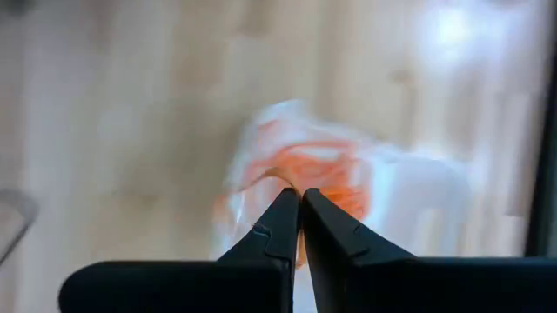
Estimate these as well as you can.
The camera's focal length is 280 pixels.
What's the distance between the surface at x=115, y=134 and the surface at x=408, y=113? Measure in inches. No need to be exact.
11 in.

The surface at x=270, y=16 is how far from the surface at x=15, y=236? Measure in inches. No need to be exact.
10 in.

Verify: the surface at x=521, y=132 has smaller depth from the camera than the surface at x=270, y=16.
Nope.

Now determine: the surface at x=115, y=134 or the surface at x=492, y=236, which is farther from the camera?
The surface at x=492, y=236.

